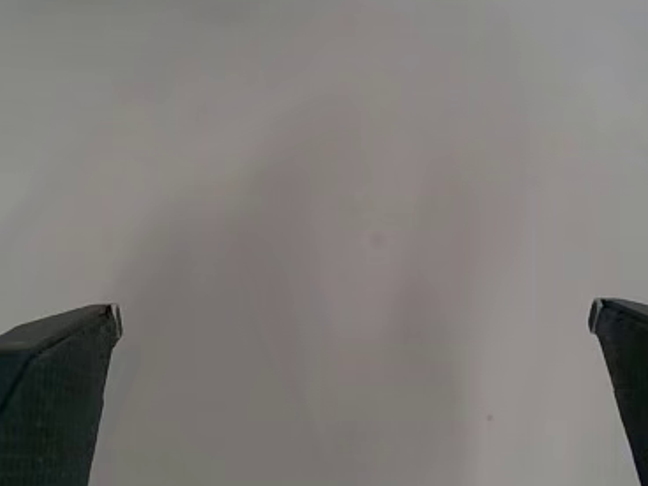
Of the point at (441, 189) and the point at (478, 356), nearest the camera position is the point at (478, 356).
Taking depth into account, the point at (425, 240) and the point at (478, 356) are 5 centimeters apart.
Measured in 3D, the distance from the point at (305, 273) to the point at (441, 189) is 7 centimeters.
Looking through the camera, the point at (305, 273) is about 20 centimeters away.
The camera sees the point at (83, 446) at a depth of 9 centimeters.
